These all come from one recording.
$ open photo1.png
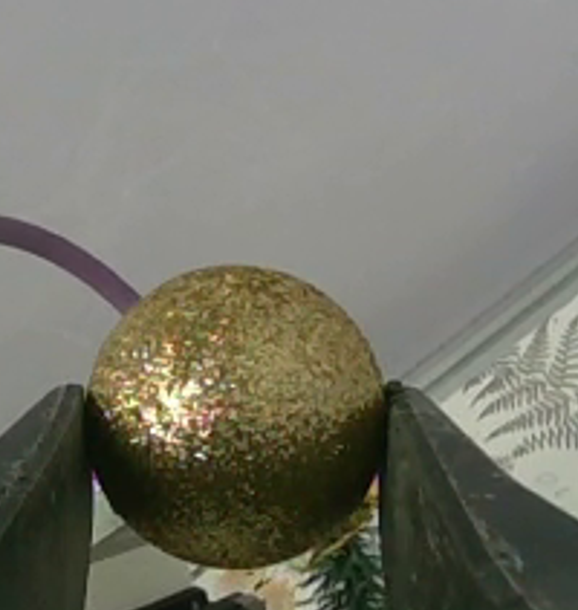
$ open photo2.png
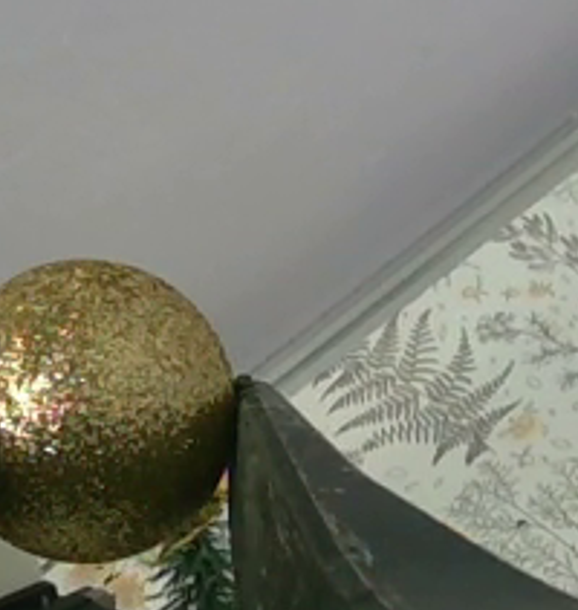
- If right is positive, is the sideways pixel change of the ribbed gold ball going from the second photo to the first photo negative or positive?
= positive
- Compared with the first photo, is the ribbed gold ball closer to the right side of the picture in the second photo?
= no
